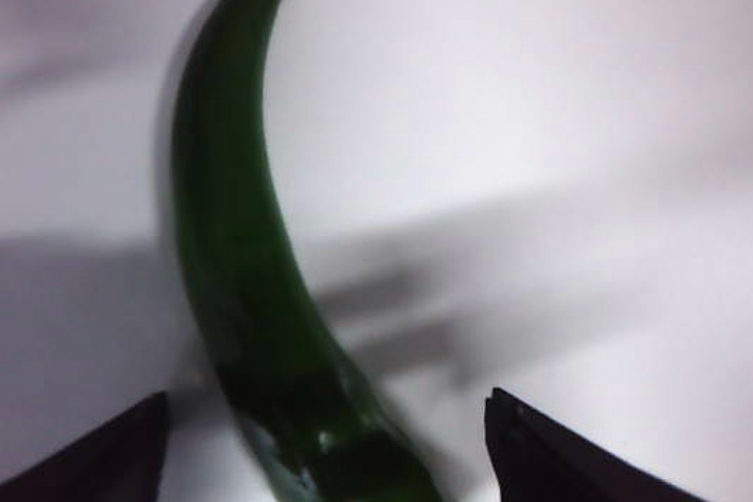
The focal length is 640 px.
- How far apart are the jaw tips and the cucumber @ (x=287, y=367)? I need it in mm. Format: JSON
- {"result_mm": 19}
